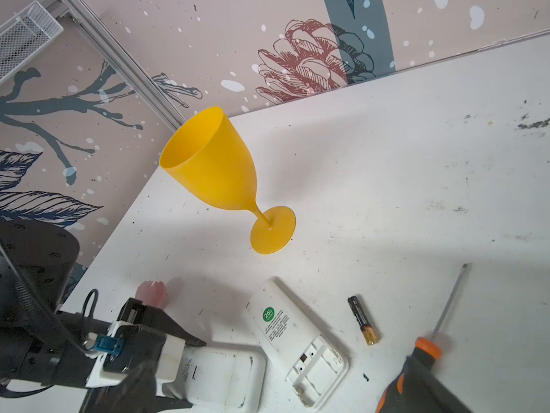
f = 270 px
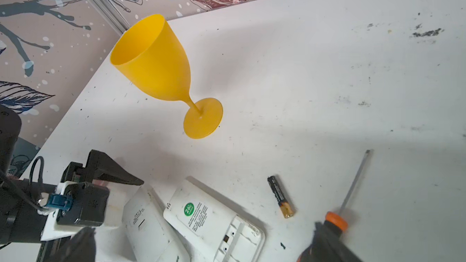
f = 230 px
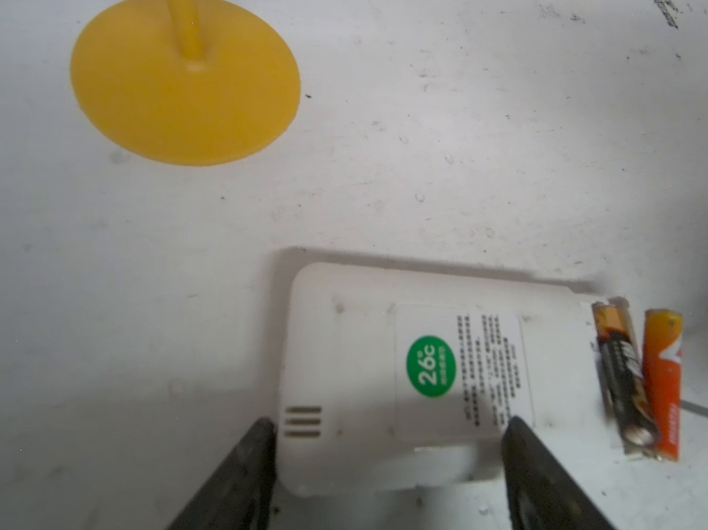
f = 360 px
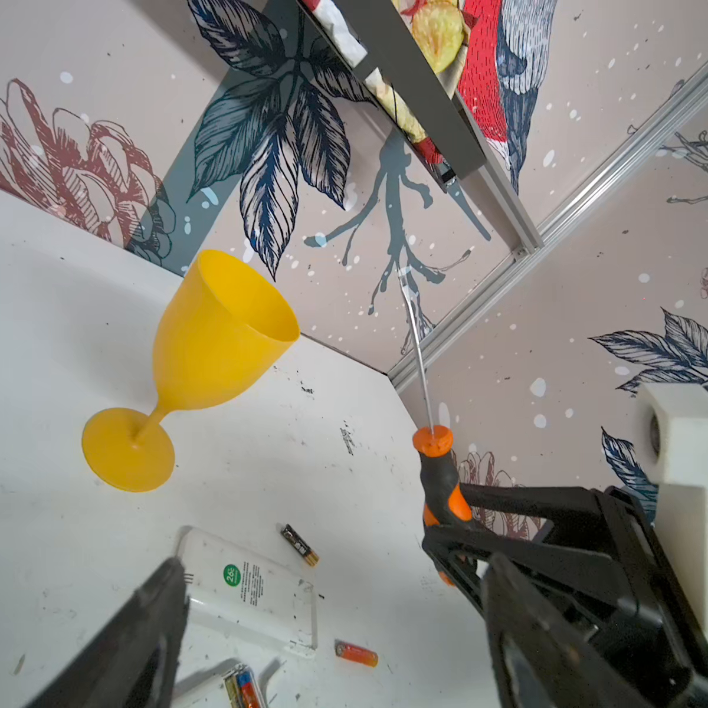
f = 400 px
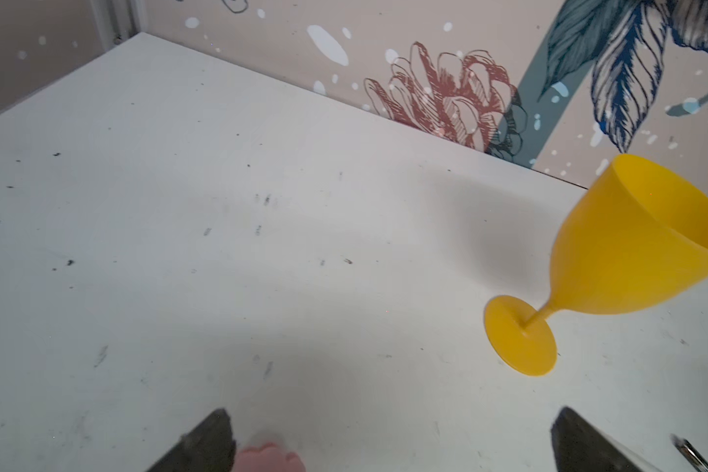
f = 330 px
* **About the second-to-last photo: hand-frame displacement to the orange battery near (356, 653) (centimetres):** 2 right, 28 down and 13 forward
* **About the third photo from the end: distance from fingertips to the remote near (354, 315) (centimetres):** 3
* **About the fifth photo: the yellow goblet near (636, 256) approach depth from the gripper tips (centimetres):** 10
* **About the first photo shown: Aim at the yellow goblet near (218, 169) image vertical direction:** up
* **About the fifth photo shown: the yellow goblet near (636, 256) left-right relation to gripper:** right
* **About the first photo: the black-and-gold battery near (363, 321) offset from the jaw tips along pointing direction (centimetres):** 12
